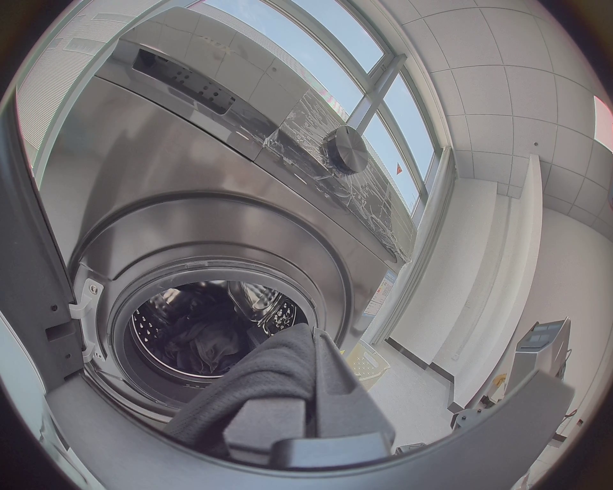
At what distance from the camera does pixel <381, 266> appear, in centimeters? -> 30.2 centimeters
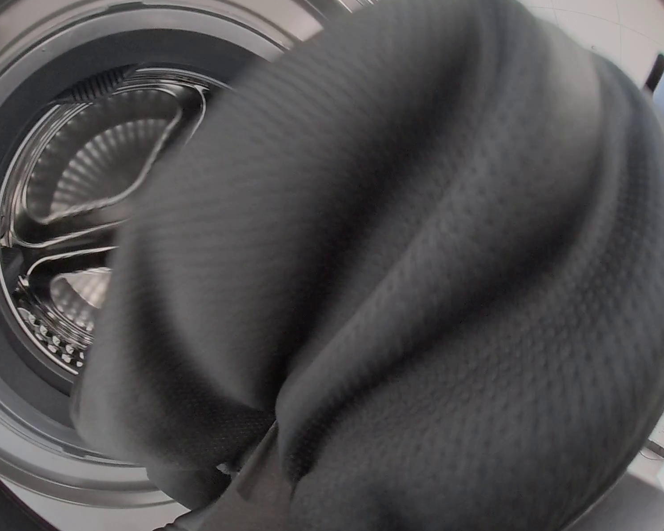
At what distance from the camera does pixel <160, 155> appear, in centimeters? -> 29.6 centimeters
